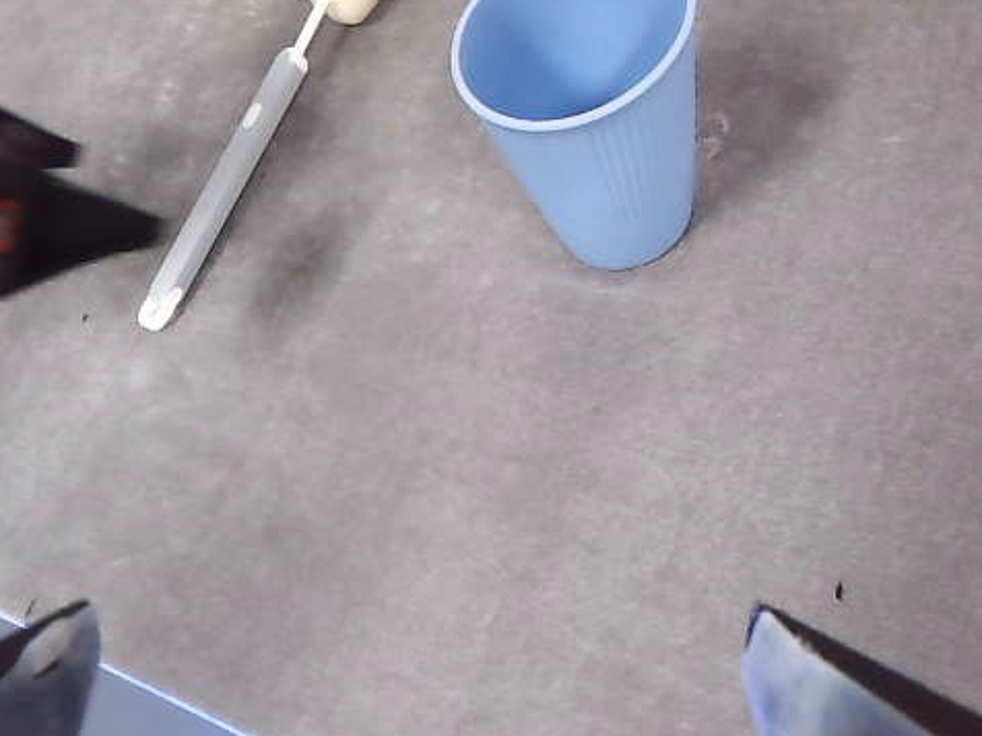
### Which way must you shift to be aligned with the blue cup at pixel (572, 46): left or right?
Right, no doubt.

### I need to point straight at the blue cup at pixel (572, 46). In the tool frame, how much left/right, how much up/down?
The gripper should go 56 millimeters right and 86 millimeters up.

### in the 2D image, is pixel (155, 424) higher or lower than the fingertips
In the 2D image, pixel (155, 424) appears higher than the fingertips.

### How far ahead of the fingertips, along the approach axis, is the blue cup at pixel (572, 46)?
About 268 millimeters, forward only.

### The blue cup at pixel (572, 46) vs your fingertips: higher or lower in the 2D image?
The blue cup at pixel (572, 46) is higher in the 2D image.

